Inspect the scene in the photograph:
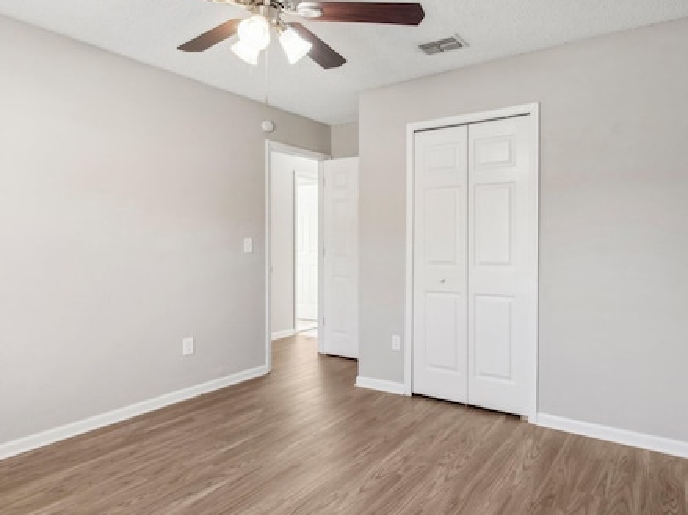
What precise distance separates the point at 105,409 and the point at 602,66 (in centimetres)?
406

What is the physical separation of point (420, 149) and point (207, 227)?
6.28ft

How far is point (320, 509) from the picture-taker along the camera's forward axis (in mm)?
2109

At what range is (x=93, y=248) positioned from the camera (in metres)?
3.20

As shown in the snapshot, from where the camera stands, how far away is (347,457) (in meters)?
2.59

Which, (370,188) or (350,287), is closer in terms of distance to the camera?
(370,188)

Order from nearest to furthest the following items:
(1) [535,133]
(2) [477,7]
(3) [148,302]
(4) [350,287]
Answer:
(2) [477,7] < (1) [535,133] < (3) [148,302] < (4) [350,287]

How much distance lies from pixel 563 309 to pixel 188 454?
252 cm

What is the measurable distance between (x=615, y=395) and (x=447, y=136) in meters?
2.16

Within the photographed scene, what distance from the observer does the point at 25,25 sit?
2.87 meters

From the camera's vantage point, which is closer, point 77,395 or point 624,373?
point 624,373

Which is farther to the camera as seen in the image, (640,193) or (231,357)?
(231,357)

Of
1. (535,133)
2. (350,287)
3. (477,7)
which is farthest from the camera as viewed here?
(350,287)

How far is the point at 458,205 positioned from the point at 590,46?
1.36 m

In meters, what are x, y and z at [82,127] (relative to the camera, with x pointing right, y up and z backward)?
(-1.73, 0.87, -3.13)

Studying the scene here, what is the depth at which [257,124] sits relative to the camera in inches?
167

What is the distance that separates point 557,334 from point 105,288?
314cm

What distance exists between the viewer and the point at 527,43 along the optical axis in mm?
2791

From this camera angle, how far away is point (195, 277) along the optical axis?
12.5 feet

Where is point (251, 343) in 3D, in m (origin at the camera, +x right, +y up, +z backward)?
(-0.83, -0.80, -4.21)

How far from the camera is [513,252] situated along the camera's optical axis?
3.05m

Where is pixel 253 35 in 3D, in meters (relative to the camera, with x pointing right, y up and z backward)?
(-0.37, 0.92, -1.85)

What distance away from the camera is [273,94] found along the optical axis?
13.2 ft
